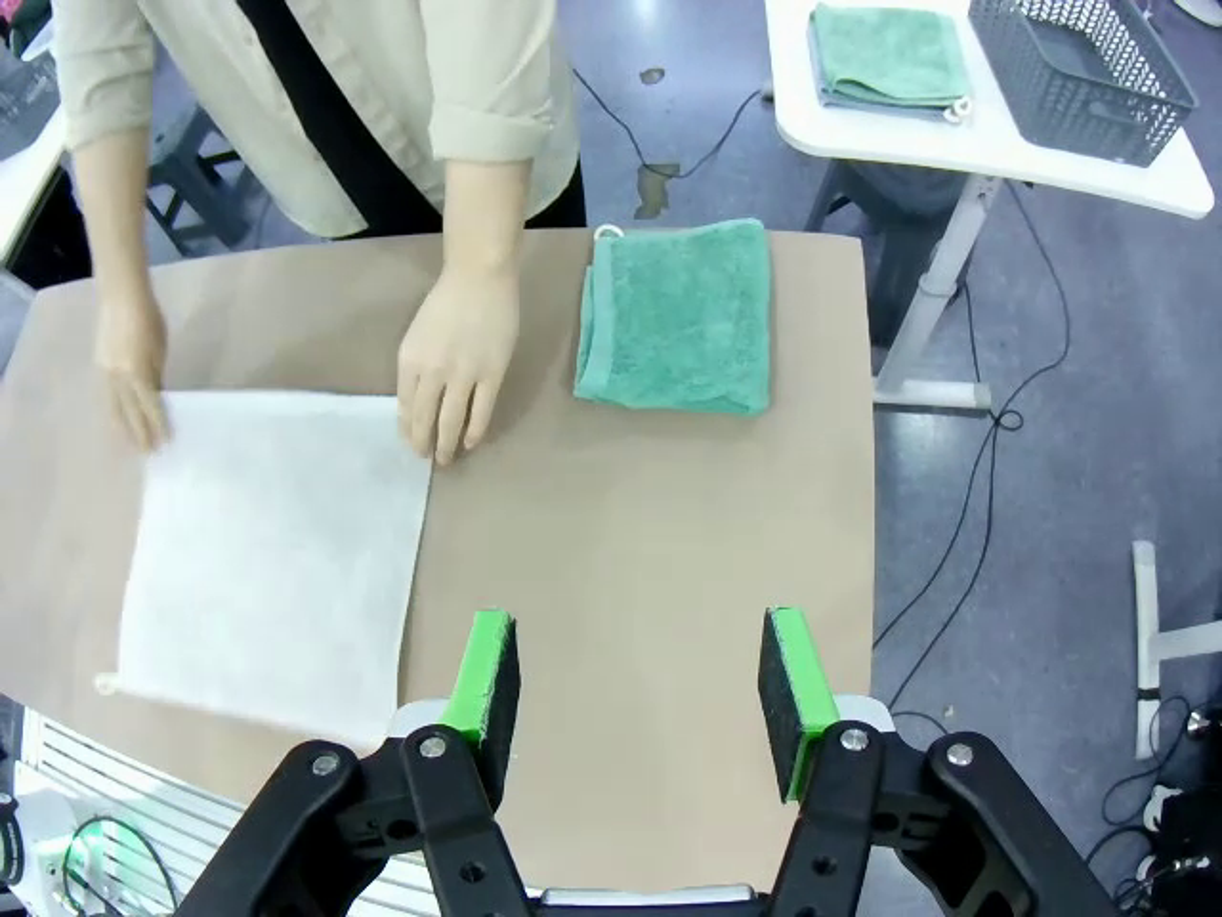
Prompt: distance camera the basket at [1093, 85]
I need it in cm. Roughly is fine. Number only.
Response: 53

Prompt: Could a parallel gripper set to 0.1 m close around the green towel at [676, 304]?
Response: No.

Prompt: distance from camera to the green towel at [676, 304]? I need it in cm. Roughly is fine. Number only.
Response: 60

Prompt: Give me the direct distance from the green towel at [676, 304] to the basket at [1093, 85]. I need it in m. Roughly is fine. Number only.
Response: 0.54

